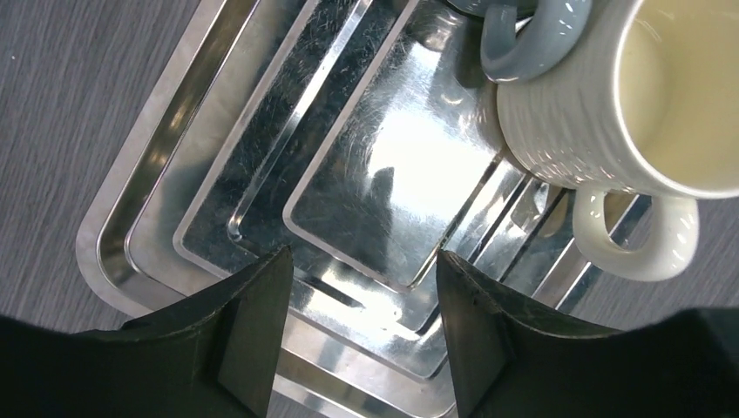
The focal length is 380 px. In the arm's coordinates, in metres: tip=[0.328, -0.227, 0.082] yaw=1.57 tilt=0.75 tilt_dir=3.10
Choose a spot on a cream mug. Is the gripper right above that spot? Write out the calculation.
Cream mug: at (620, 124)
Going straight down, the gripper lands at: (360, 228)
Gap right in the picture ≈ 0.085 m
Gap up in the picture ≈ 0.050 m
Picture right, in the arm's axes = (cos(yaw), sin(yaw)) = (cos(1.57), sin(1.57)) = (0.001, 1.000)
Picture up, in the arm's axes = (-sin(yaw), cos(yaw)) = (-1.000, 0.001)
Move = gap right · picture right + gap up · picture up = 0.085 · (0.001, 1.000) + 0.050 · (-1.000, 0.001) = (-0.050, 0.085) m
New position = tip + move = (0.328, -0.227) + (-0.050, 0.085) = (0.278, -0.142) m
Length of the move = √((-0.050)² + 0.085²) = 0.099 m
Lined up (within 0.02 m)? 0.099 ≥ 0.02, so no
